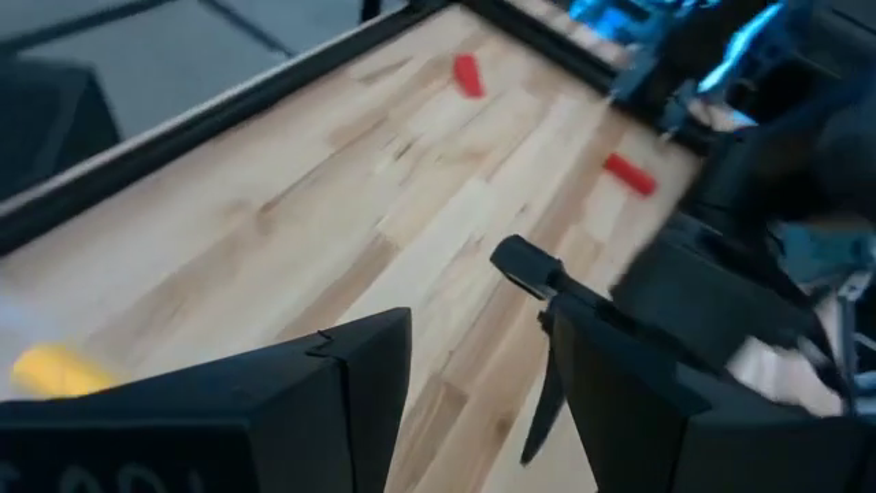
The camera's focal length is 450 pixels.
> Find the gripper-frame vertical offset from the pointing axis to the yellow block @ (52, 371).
Down 114 mm.
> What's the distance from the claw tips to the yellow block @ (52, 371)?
319 mm.
